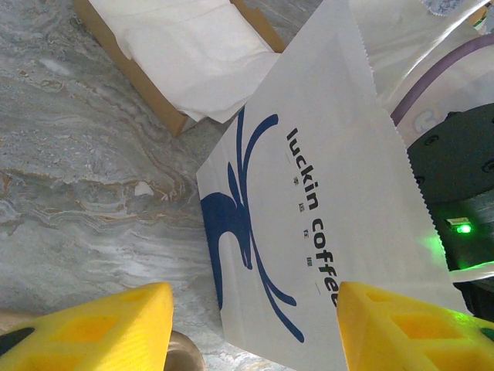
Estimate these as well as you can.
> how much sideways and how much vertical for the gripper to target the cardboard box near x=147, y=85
0.130 metres to the left and 0.024 metres up
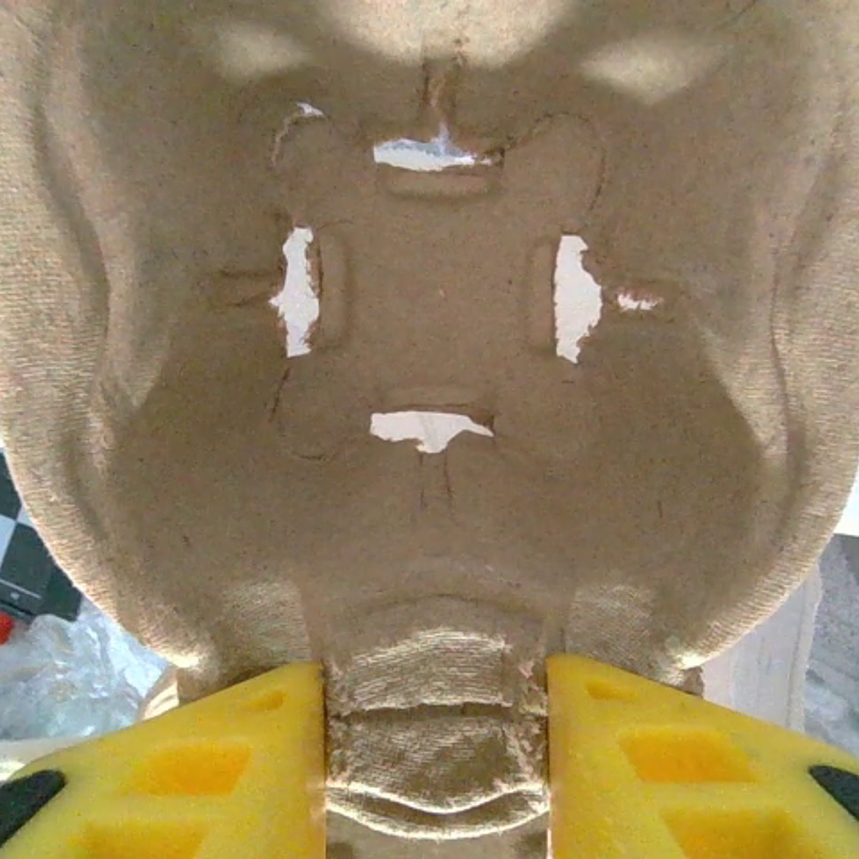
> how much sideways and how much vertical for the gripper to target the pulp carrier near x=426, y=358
0.001 metres to the left and 0.037 metres up
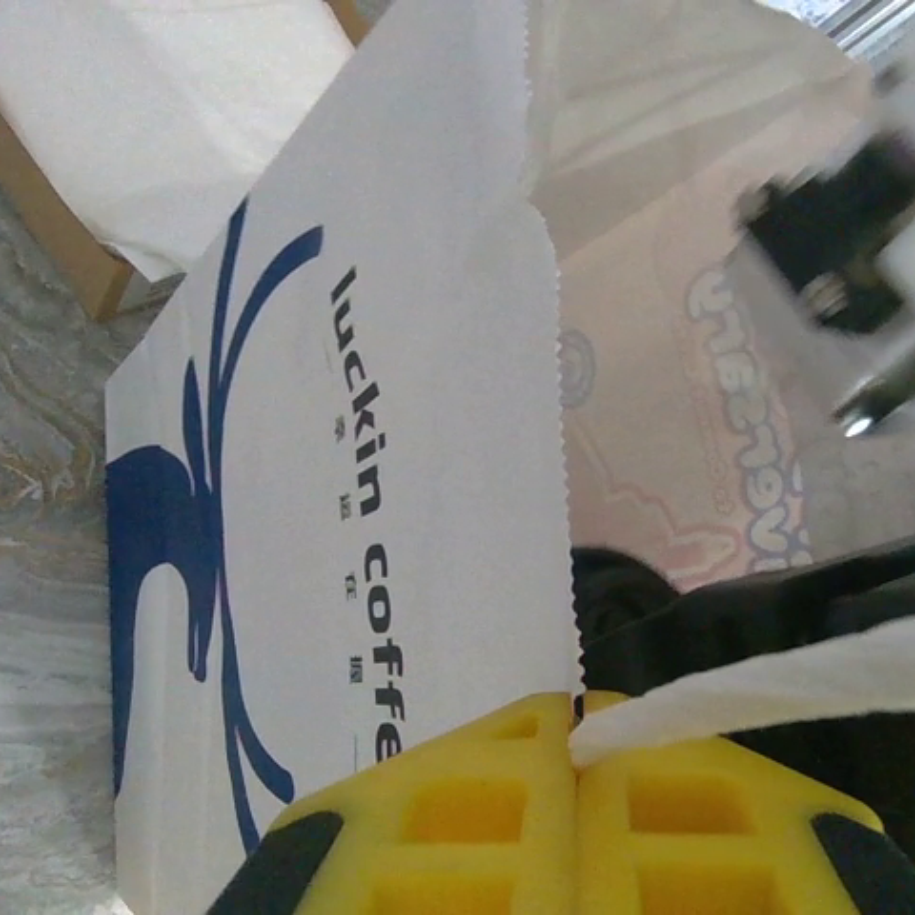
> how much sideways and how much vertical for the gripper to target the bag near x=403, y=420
0.030 metres to the left and 0.021 metres up
